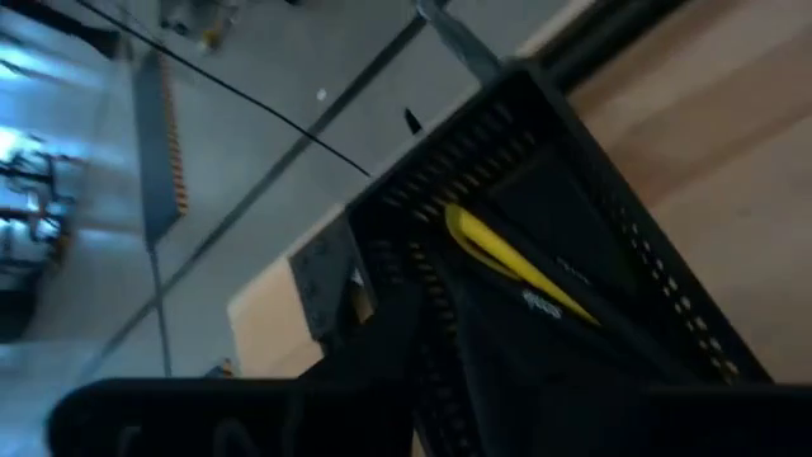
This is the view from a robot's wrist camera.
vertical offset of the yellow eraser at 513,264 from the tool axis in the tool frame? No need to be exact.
down 1 inch
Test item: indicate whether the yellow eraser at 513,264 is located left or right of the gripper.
right
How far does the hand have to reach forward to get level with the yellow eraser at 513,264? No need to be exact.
3 inches
